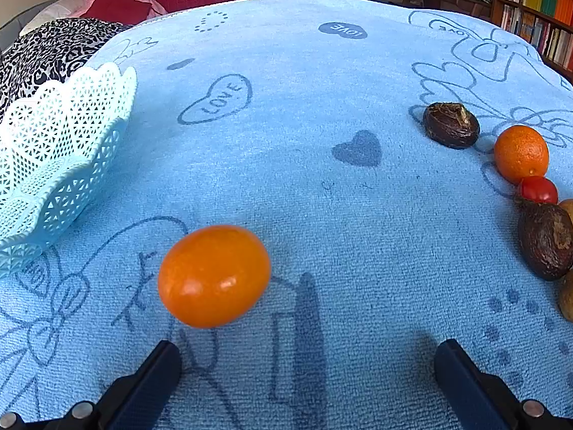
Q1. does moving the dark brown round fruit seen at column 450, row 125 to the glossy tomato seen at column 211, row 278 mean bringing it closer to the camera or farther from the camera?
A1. closer

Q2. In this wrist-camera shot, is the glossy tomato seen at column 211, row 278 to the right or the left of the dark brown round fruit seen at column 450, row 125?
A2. left

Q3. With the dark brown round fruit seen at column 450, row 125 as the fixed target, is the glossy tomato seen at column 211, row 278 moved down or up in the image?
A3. up

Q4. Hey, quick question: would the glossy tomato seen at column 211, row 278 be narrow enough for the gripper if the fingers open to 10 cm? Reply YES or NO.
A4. YES

